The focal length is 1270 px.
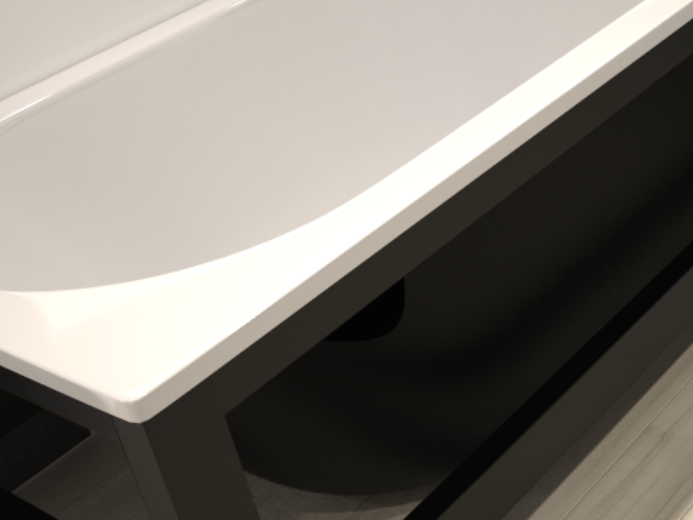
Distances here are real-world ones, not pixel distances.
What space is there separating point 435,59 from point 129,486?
112 centimetres

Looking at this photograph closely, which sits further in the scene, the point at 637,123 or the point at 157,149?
the point at 157,149

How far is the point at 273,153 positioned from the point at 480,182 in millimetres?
968

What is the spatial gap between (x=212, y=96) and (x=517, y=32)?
0.89m

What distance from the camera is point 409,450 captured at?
74.3 inches

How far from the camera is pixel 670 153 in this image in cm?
208

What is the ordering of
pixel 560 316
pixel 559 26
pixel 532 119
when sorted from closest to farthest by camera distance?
pixel 532 119, pixel 560 316, pixel 559 26

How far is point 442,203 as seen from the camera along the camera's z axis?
155cm

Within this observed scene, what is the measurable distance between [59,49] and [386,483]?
38.0 inches

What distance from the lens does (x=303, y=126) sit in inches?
100

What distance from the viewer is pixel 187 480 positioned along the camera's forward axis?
134cm

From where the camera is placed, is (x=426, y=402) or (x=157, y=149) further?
(x=157, y=149)

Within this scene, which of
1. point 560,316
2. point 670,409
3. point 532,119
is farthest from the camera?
point 670,409

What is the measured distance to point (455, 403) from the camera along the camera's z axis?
6.07 feet

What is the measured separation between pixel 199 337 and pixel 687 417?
1051mm

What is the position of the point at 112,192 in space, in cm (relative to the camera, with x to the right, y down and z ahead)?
(-41, -12, 227)

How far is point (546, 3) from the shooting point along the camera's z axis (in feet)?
9.76

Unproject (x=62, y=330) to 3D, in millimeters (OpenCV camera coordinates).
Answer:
(-308, 75, 1419)

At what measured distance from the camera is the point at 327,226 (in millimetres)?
1480

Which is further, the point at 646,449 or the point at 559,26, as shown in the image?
the point at 559,26

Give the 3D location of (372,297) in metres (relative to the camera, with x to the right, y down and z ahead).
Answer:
(0.03, 0.04, 1.50)

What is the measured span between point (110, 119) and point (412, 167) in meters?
0.86

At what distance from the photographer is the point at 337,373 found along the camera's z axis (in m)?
1.69
